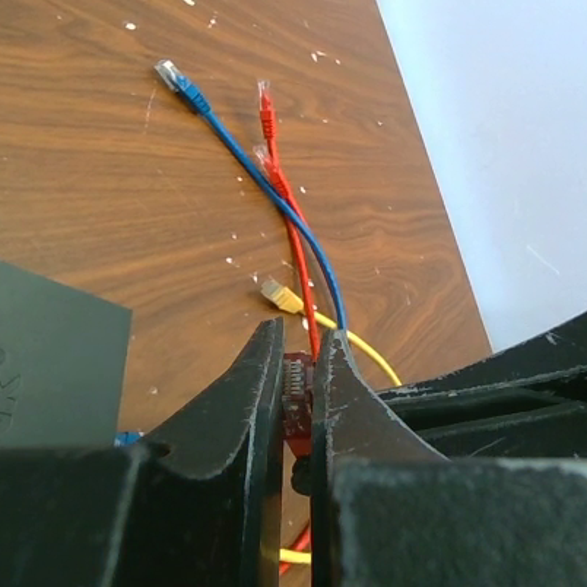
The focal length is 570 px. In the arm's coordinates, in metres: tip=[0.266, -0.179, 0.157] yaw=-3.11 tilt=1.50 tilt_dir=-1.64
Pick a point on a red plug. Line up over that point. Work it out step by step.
Red plug: at (294, 400)
Where the gripper would land: (39, 423)
Gap right in the image ~ -0.017 m (as if seen from straight overhead; perspective puts the point's pixel right of the landing spot)
Gap up in the image ~ -0.023 m (as if seen from straight overhead; perspective puts the point's pixel above the landing spot)
Image right, in the arm's axes = (cos(yaw), sin(yaw)) = (cos(-3.11), sin(-3.11)) = (-1.000, -0.032)
Image up, in the arm's axes = (-sin(yaw), cos(yaw)) = (0.032, -1.000)
Move = gap right * image right + gap up * image up = -0.017 * (-1.000, -0.032) + (-0.023) * (0.032, -1.000) = (0.016, 0.024) m
New position = tip + move = (0.266, -0.179) + (0.016, 0.024) = (0.282, -0.155) m
Distance to move = sqrt(0.016**2 + 0.024**2) = 0.029 m
Lined up before moving (within 0.02 m)? 0.029 >= 0.02, so no
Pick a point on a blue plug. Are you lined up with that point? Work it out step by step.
Blue plug: at (171, 75)
Where the gripper would land: (39, 423)
Gap right in the image ~ 0.028 m
Gap up in the image ~ 0.234 m
Image right, in the arm's axes = (cos(yaw), sin(yaw)) = (cos(-3.11), sin(-3.11)) = (-1.000, -0.032)
Image up, in the arm's axes = (-sin(yaw), cos(yaw)) = (0.032, -1.000)
Move = gap right * image right + gap up * image up = 0.028 * (-1.000, -0.032) + 0.234 * (0.032, -1.000) = (-0.021, -0.235) m
New position = tip + move = (0.266, -0.179) + (-0.021, -0.235) = (0.245, -0.414) m
Distance to move = sqrt((-0.021)**2 + (-0.235)**2) = 0.236 m
Lined up (within 0.02 m)? 0.236 >= 0.02, so no
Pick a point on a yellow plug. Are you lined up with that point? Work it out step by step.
Yellow plug: at (281, 295)
Where the gripper would land: (39, 423)
Gap right in the image ~ 0.150 m
Gap up in the image ~ 0.129 m
Image right, in the arm's axes = (cos(yaw), sin(yaw)) = (cos(-3.11), sin(-3.11)) = (-1.000, -0.032)
Image up, in the arm's axes = (-sin(yaw), cos(yaw)) = (0.032, -1.000)
Move = gap right * image right + gap up * image up = 0.150 * (-1.000, -0.032) + 0.129 * (0.032, -1.000) = (-0.146, -0.134) m
New position = tip + move = (0.266, -0.179) + (-0.146, -0.134) = (0.120, -0.313) m
Distance to move = sqrt((-0.146)**2 + (-0.134)**2) = 0.198 m
Lined up (within 0.02 m)? 0.198 >= 0.02, so no
